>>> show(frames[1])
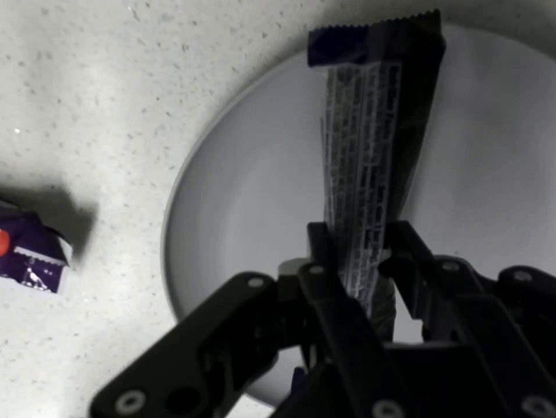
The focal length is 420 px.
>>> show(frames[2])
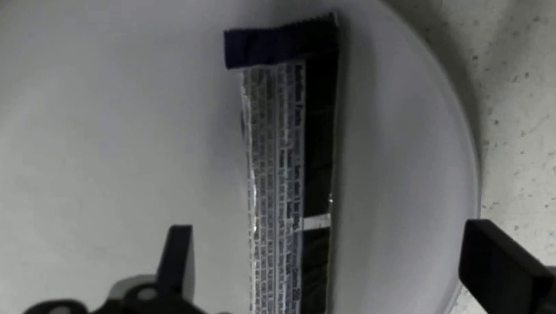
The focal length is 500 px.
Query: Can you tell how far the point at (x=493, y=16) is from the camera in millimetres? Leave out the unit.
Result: 228
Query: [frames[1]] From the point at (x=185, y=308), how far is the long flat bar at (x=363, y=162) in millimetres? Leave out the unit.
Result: 160
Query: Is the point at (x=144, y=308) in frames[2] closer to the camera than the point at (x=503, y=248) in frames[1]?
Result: yep
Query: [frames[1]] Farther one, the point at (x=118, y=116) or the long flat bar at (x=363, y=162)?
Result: point at (x=118, y=116)
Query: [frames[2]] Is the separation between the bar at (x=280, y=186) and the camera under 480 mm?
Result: yep
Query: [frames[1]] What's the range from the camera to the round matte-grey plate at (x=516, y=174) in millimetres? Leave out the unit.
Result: 241
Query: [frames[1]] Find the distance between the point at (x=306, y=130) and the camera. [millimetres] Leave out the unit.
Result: 220
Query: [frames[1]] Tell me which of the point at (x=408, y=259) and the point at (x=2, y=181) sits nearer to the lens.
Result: point at (x=408, y=259)
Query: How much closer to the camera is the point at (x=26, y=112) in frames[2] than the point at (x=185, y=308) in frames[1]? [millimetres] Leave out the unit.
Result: 60
